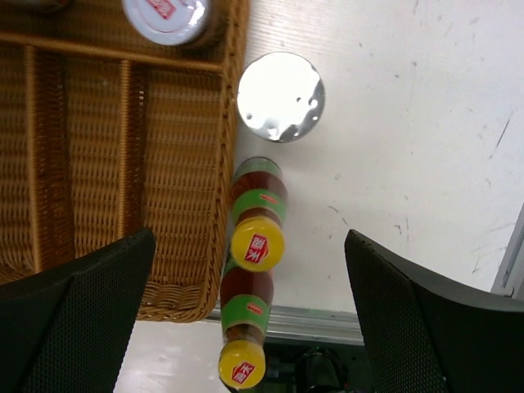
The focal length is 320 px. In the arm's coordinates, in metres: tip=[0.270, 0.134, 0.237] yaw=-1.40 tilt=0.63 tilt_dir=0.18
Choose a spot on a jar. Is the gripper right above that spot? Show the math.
Jar: at (259, 192)
Where the gripper would land: (254, 193)
Offset right in the picture ≈ 0.004 m
Offset up in the picture ≈ -0.001 m
Picture right, in the arm's axes = (cos(yaw), sin(yaw)) = (cos(-1.40), sin(-1.40)) = (0.170, -0.985)
Picture up, in the arm's axes = (-sin(yaw), cos(yaw)) = (0.985, 0.170)
Move = offset right × picture right + offset up × picture up = 0.004 × (0.170, -0.985) + (-0.001) × (0.985, 0.170) = (0.000, -0.004) m
Goal = tip + move = (0.270, 0.134) + (0.000, -0.004) = (0.270, 0.130) m
Distance to move = √(0.000² + (-0.004)²) = 0.004 m
Lined up (within 0.02 m)? 0.004 < 0.02, so yes
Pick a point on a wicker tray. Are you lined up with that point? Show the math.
Wicker tray: at (71, 171)
Where the gripper would land: (254, 193)
Offset right in the picture ≈ -0.211 m
Offset up in the picture ≈ -0.007 m, after correcting for the viewing angle (in raw pixels, the point is above the landing spot)
Picture right, in the arm's axes = (cos(yaw), sin(yaw)) = (cos(-1.40), sin(-1.40)) = (0.170, -0.985)
Picture up, in the arm's axes = (-sin(yaw), cos(yaw)) = (0.985, 0.170)
Move = offset right × picture right + offset up × picture up = -0.211 × (0.170, -0.985) + (-0.007) × (0.985, 0.170) = (-0.043, 0.207) m
Goal = tip + move = (0.270, 0.134) + (-0.043, 0.207) = (0.227, 0.341) m
Distance to move = √((-0.043)² + 0.207²) = 0.211 m
Lined up (within 0.02 m)? 0.211 ≥ 0.02, so no
